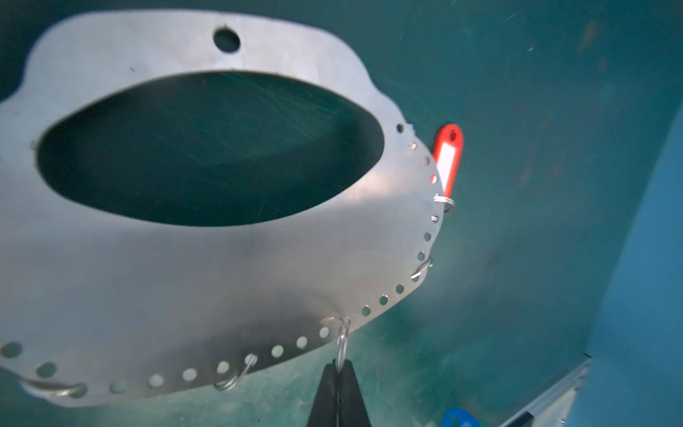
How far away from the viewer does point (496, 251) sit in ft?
0.681

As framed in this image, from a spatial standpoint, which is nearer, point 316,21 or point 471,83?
point 316,21

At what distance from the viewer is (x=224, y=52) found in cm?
8.4

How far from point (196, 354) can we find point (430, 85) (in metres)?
0.163

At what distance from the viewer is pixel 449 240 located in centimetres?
17.5

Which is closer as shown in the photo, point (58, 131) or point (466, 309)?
point (58, 131)

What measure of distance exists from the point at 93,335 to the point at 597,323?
2.107 feet

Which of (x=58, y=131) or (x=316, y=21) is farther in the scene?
(x=316, y=21)

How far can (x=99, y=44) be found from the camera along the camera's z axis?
68 millimetres

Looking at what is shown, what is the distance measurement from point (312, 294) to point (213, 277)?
4.3 cm

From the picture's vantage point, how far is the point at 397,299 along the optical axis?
14.1cm

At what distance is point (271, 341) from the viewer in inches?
4.06

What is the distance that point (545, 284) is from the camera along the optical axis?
274mm

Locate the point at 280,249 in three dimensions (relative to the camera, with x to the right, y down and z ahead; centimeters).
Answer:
(-2.5, 0.5, 10.7)

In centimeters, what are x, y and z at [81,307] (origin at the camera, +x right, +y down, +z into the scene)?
(-8.2, 2.1, 7.6)

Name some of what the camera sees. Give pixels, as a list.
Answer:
- wire ring (342, 342)

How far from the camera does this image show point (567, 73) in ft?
0.599

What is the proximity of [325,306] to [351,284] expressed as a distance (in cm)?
1.7
